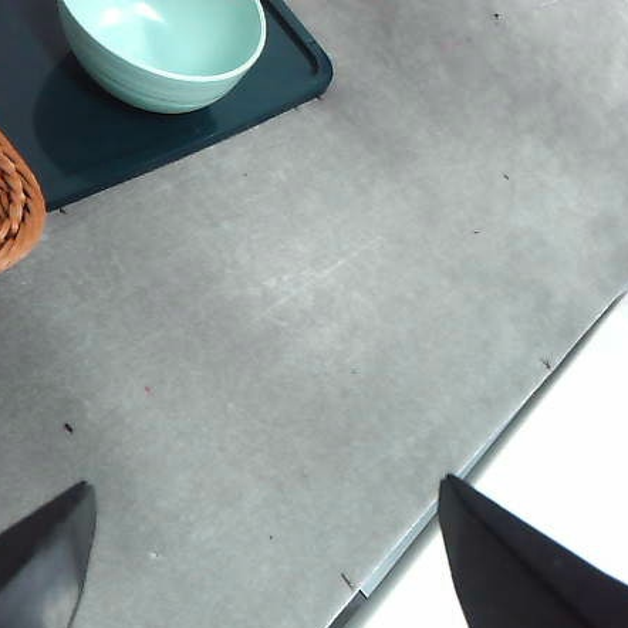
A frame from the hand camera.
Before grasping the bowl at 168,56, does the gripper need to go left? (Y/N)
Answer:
Y.
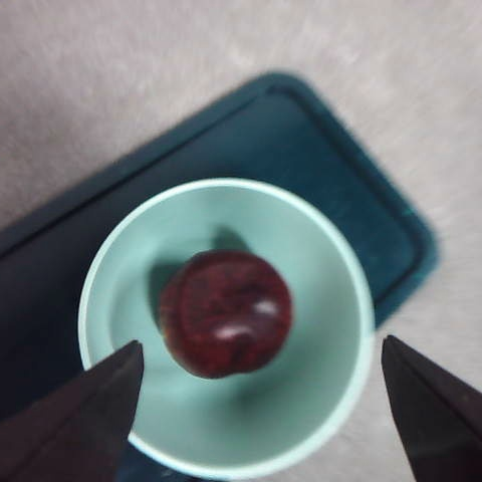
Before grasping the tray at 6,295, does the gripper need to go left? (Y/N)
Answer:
Y.
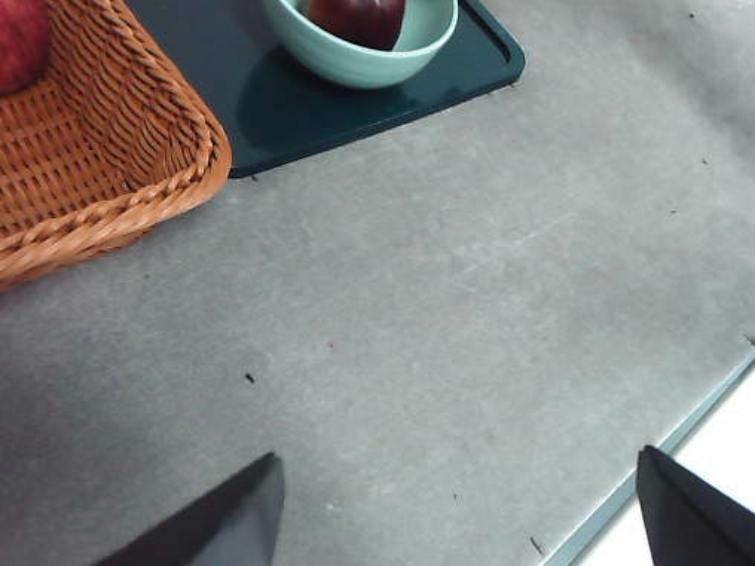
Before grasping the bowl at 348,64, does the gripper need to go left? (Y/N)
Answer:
Y.
